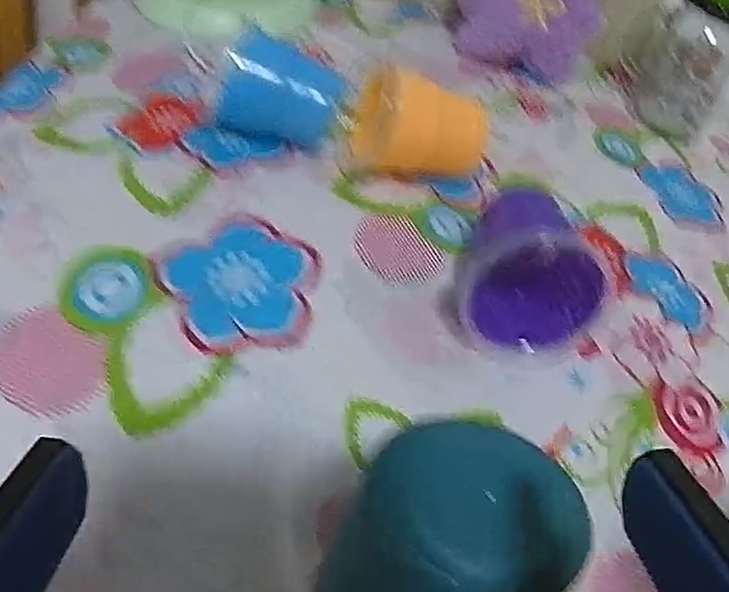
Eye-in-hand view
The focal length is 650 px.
Measure the straight-line distance from the green-lidded jar at (704,40) to the flowered tablecloth at (237,367). That's roughly 48.5 cm.
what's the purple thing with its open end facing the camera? It's a purple cup lying on its side.
How much distance lies between the dark teal cup at (451,557) and the orange cup at (419,135), point to point? Approximately 28.3 cm.
The orange cup at (419,135) and the green-lidded jar at (704,40): which is further from the camera? The green-lidded jar, by depth.
The purple cup at (530,283) is how far from the camera? Its depth is about 35.5 cm.
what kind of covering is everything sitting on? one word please tablecloth
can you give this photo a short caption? A robot gripper reaches over some colorful plastic cups scattered on a floral cloth.
